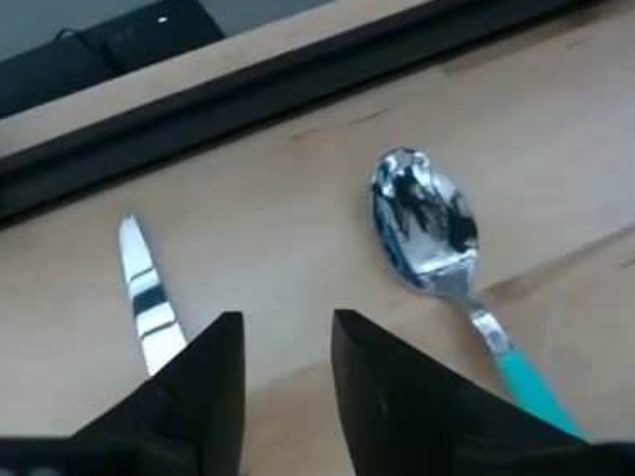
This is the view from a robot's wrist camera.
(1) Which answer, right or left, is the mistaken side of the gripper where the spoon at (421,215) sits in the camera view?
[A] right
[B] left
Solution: B
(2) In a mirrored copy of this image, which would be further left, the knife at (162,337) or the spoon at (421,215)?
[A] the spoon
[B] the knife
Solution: A
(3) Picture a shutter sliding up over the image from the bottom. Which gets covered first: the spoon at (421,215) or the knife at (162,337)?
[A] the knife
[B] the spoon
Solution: A
